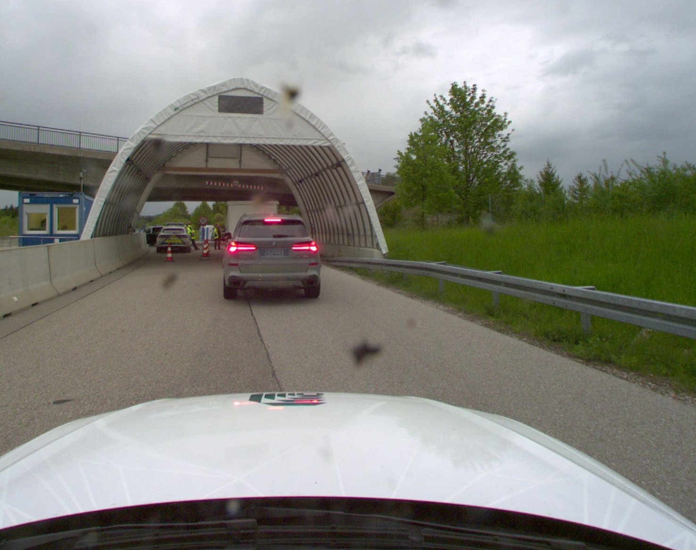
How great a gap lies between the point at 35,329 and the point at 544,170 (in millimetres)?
63314

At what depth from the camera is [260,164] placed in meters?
25.4

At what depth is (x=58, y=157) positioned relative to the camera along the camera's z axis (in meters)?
26.9

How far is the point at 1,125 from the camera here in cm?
2376

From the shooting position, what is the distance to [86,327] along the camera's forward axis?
255 inches

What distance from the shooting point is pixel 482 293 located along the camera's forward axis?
374 inches

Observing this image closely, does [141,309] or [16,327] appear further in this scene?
[141,309]

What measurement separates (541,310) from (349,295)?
3.61 m

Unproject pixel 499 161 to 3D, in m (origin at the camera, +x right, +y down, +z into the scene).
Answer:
(10.01, -7.70, 32.16)

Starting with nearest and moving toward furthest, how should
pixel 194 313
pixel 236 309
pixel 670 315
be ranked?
pixel 670 315 → pixel 194 313 → pixel 236 309

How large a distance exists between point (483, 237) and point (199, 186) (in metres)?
26.9

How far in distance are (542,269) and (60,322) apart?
29.3 feet

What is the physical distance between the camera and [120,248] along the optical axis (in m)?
16.4

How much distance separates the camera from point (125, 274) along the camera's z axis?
13.3 meters

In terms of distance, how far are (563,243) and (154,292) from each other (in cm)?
940

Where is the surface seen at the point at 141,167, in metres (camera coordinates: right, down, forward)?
(-9.25, -4.66, 18.83)

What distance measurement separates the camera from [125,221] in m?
21.3

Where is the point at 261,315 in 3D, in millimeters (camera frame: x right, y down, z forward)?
(-1591, 698, 8167)

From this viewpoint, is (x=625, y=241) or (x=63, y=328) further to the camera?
(x=625, y=241)

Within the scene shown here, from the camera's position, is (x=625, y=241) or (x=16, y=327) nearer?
(x=16, y=327)

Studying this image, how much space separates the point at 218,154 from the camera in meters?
24.6

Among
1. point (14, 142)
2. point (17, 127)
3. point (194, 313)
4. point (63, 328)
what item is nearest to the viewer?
point (63, 328)

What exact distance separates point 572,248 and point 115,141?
93.5 feet
